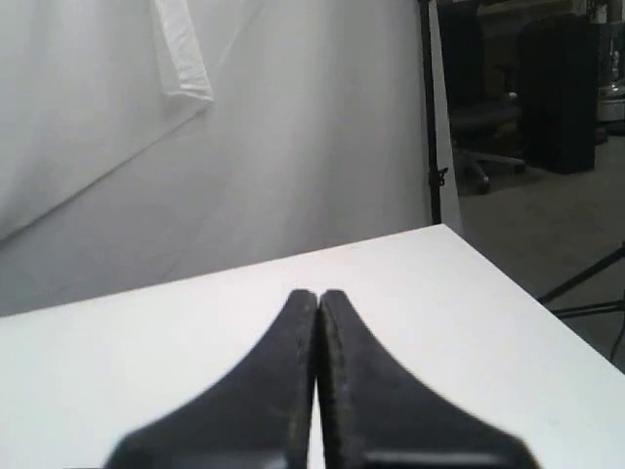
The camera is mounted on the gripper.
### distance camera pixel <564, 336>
16.8 in

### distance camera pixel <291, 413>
2.5 in

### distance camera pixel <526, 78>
98.0 in

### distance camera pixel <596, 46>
89.8 in

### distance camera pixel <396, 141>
39.1 in

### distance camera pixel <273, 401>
2.6 in

